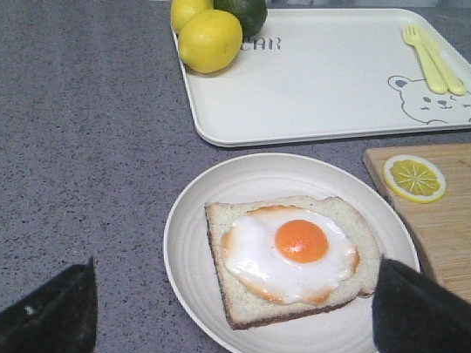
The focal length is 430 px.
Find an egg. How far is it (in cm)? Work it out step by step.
Location: (290, 253)
Endpoints: (248, 212), (329, 294)
Size in the image = sqrt((329 - 248)^2 + (294 - 212)^2) = 115 px
True size: about 8.8 cm
Depth = focal length * true size / size in the image = 430 * 8.8 / 115 = 32.9 cm
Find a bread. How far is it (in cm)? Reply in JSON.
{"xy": [247, 311], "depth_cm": 30.1}
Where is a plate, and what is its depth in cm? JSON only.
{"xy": [332, 342], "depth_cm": 30.7}
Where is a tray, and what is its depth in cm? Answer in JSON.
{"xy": [324, 73], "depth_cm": 53.9}
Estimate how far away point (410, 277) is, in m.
0.09
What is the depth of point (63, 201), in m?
0.37
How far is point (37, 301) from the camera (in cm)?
8.2
